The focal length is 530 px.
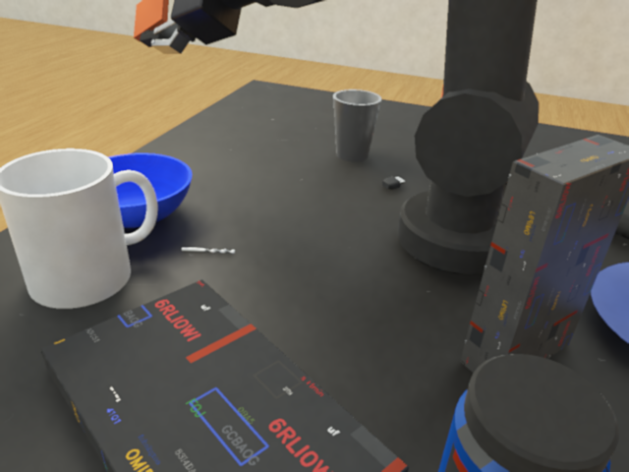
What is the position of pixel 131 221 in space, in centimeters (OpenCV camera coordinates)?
(-19.0, -1.5, 54.9)

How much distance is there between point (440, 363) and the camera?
0.430m

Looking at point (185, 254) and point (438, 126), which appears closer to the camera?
point (438, 126)

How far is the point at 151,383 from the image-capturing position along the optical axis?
371 mm

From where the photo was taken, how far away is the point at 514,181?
0.339 metres

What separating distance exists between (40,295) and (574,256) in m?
0.432

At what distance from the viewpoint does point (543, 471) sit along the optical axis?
198 mm

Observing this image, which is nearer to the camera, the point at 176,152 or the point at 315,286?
the point at 315,286

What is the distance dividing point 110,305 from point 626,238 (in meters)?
0.553

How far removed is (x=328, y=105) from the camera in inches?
37.47

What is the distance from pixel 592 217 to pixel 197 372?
294mm

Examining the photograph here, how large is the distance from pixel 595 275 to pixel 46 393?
0.422m

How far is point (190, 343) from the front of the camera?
0.405 metres

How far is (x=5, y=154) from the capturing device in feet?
7.360

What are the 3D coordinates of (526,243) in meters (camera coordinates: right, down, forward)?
(0.138, 0.005, 0.344)

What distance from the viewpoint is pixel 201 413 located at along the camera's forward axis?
35.2 centimetres

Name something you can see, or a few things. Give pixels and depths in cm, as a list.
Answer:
- mug (70, 224): 42.7 cm
- tile (149, 16): 62.3 cm
- box (547, 249): 34.0 cm
- cup (355, 123): 71.5 cm

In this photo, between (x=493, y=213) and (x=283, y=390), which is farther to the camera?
(x=493, y=213)
